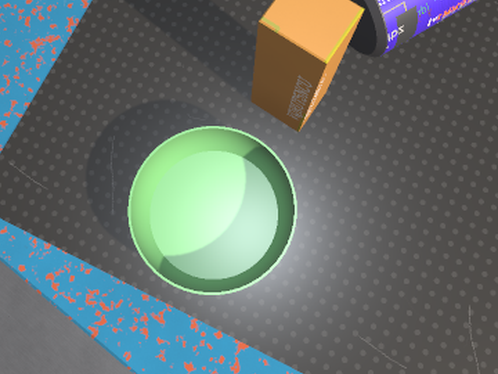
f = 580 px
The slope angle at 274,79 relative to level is 90 degrees.
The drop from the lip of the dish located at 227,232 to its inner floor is 1 inch.
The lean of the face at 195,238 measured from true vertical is 90 degrees.
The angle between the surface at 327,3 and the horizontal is 0 degrees.
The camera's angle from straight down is 10 degrees.
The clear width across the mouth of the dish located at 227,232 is 4 inches.
